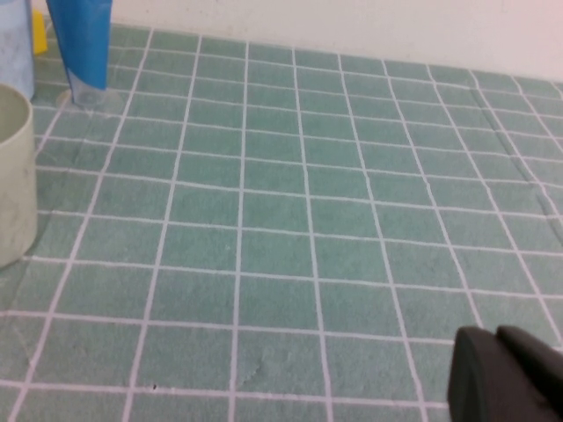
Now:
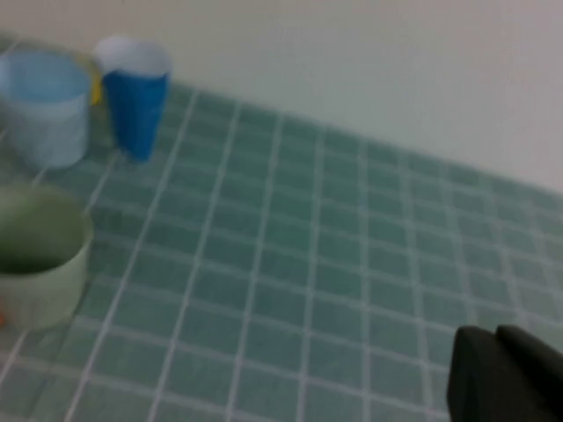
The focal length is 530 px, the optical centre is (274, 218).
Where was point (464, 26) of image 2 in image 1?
out of view
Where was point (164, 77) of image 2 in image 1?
out of view
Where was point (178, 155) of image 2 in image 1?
[137, 88]
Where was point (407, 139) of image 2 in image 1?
[385, 47]
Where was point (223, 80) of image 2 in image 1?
[176, 13]
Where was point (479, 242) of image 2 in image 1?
[482, 130]
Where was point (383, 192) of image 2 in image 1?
[369, 98]
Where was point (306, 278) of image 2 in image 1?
[300, 183]
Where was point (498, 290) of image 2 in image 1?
[512, 171]
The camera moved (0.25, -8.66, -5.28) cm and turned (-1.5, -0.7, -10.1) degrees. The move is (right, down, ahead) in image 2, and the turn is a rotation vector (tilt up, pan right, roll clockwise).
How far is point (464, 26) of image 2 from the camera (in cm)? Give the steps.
Match in image 1: out of view, so can't triangulate
Depth by eye ~ 53.9 cm
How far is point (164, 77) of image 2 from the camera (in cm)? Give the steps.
Match in image 1: out of view, so can't triangulate
Depth by eye ~ 40.7 cm
